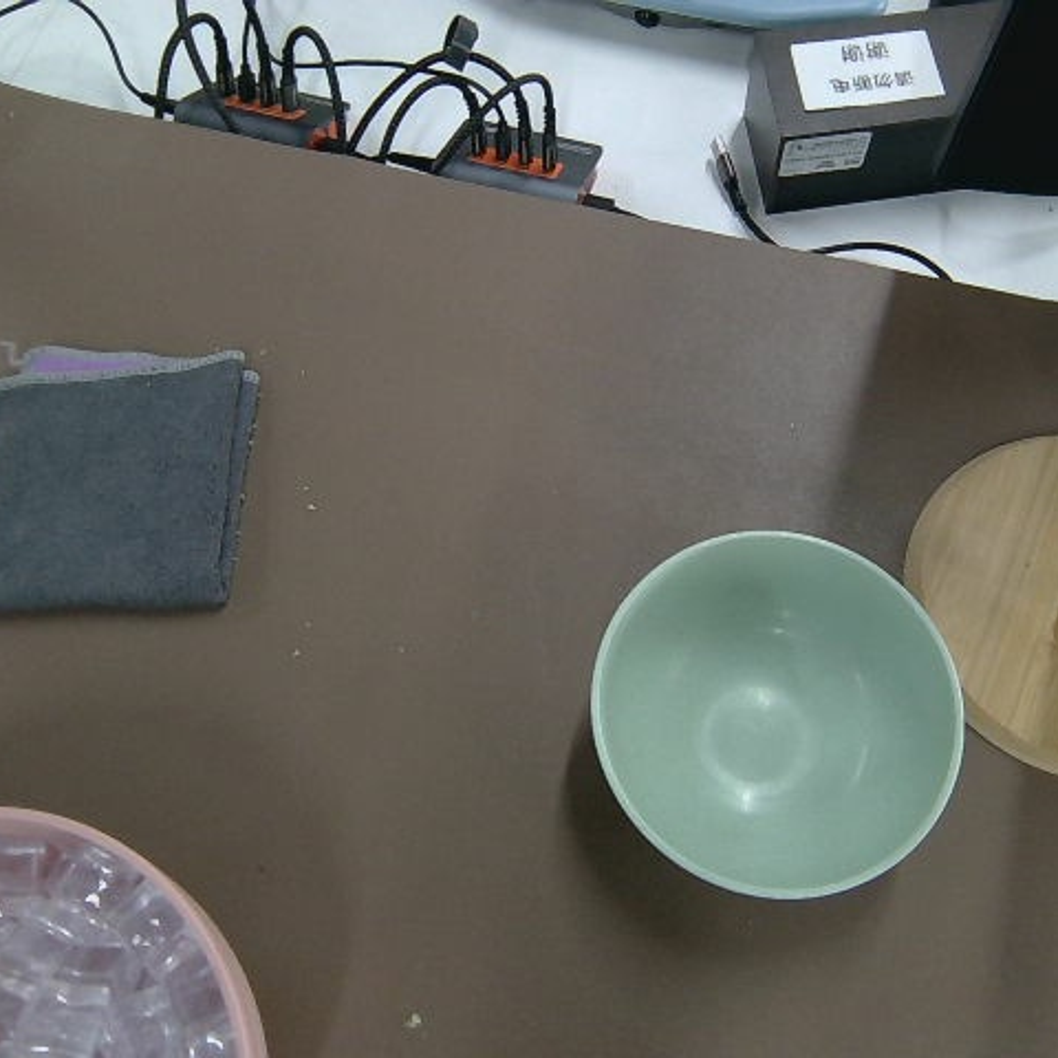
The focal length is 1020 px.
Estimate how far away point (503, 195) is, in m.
0.52
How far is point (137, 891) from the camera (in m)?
0.34
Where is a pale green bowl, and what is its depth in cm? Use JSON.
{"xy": [781, 706], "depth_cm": 41.4}
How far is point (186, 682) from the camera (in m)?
0.44
